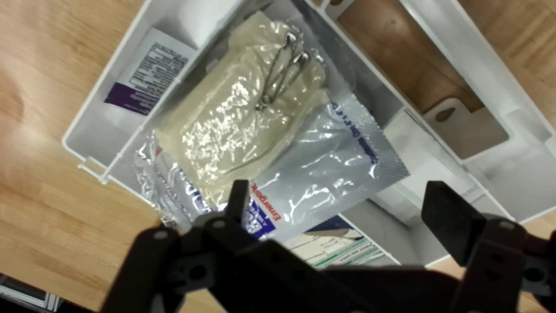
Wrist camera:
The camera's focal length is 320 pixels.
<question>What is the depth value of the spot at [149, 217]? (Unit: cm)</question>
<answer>28.3</answer>
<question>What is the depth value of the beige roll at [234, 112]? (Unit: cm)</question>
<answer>16.6</answer>
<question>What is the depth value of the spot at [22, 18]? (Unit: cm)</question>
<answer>19.6</answer>
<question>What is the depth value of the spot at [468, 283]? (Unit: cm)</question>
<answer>7.8</answer>
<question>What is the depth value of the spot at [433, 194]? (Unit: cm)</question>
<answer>15.1</answer>
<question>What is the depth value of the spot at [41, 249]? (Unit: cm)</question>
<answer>32.8</answer>
